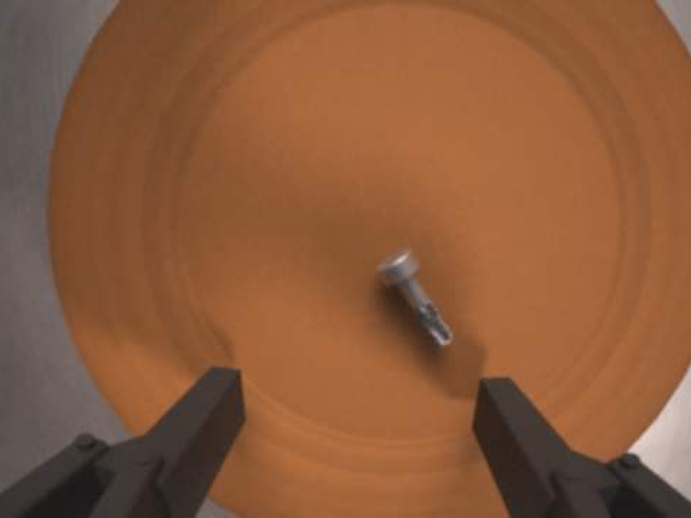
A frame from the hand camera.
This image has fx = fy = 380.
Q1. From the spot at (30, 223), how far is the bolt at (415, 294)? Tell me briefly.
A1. Close to 15.4 centimetres.

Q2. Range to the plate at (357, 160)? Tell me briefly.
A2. I'd estimate 10.4 centimetres.

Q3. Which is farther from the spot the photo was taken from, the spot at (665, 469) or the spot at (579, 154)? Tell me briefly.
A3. The spot at (665, 469) is further.

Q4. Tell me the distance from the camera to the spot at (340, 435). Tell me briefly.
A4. Close to 12.0 centimetres.

